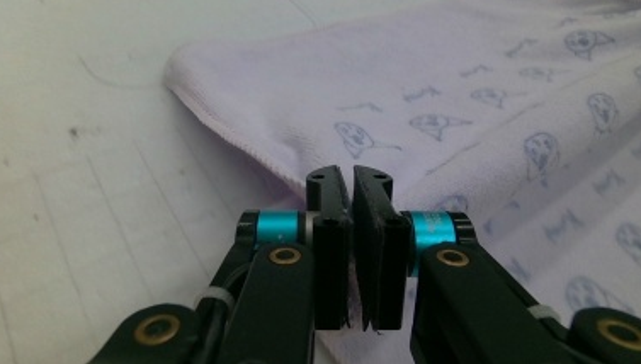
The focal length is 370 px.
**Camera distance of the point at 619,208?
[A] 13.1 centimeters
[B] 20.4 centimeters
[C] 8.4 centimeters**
B

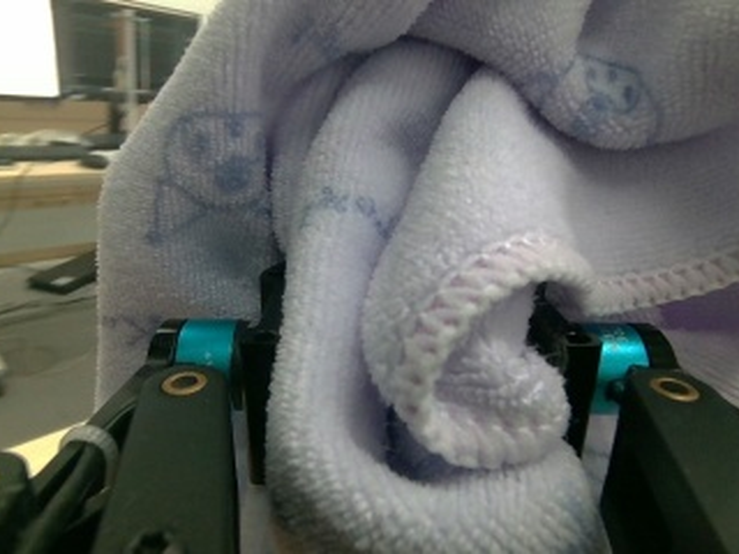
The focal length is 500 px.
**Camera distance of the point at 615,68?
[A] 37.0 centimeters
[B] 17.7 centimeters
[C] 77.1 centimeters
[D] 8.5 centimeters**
D

